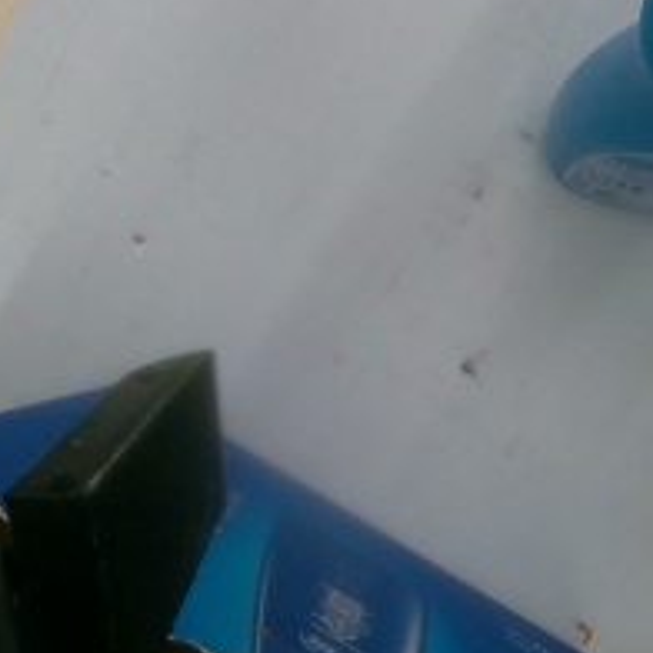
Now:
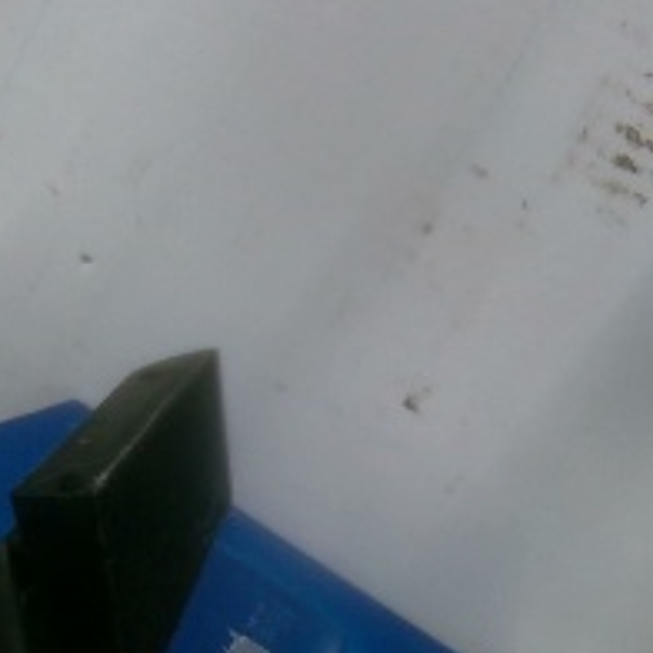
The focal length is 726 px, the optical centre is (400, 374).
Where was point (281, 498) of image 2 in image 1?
[342, 470]
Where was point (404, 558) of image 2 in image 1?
[467, 524]
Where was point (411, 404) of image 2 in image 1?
[469, 368]
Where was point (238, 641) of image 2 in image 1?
[332, 594]
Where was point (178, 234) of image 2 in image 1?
[231, 211]
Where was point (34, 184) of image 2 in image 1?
[86, 167]
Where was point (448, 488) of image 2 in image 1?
[507, 450]
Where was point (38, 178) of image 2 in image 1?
[89, 160]
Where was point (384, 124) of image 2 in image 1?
[432, 94]
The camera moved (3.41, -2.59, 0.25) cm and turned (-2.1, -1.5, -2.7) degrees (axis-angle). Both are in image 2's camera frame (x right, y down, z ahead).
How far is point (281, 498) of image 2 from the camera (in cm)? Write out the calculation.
Match in image 1: (342, 470)
Lens distortion: small
Corrected for the turn = (342, 470) rotated by (2.1, 1.5, 2.7) degrees = (357, 441)
Parallax in x = 357 - 281 = 76 px
Pixels from centre = 357 - 400 = -43 px
Depth = (focal length × move right - pixels from centre × move ahead) / parallax = (726 × 3.41 - (-43) × 0.25) / 76 = (2475.66 - (-10.75)) / 76 = 2486.41 / 76 = 32.7 cm
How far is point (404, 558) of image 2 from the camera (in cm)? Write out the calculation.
Match in image 1: (467, 524)
Lens distortion: small
Corrected for the turn = (467, 524) rotated by (2.1, 1.5, 2.7) degrees = (479, 500)
Parallax in x = 479 - 404 = 75 px
Pixels from centre = 479 - 400 = 79 px
Depth = (focal length × move right - pixels from centre × move ahead) / parallax = (726 × 3.41 - 79 × 0.25) / 75 = (2475.66 - 19.75) / 75 = 2455.91 / 75 = 32.7 cm
